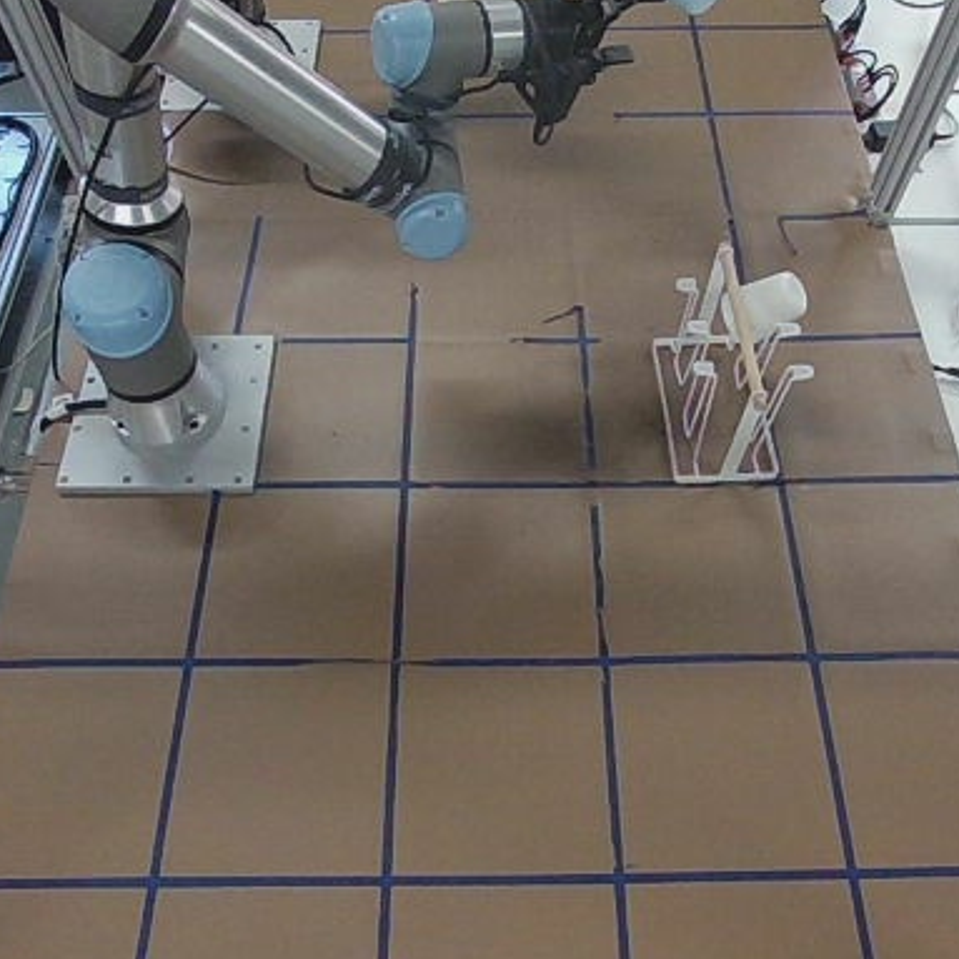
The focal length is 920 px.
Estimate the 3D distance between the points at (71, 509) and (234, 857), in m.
0.493
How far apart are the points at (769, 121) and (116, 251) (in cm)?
106.6
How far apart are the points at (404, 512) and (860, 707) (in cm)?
57.9
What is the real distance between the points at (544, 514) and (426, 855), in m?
0.429
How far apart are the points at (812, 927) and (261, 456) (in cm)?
83.4
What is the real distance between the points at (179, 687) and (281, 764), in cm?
15.6
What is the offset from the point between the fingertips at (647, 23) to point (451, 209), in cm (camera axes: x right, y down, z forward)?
-21.9, 25.2, -11.3
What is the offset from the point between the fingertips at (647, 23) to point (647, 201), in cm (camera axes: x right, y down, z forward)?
6.4, 7.0, 37.8
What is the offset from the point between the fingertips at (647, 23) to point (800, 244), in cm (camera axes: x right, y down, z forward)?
28.4, 15.1, 32.8
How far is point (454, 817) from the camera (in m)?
0.976
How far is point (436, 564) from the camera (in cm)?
112.3
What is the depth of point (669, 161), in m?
1.480
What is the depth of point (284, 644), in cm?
107.4
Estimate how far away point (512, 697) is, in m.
1.039
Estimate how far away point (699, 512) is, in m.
1.154
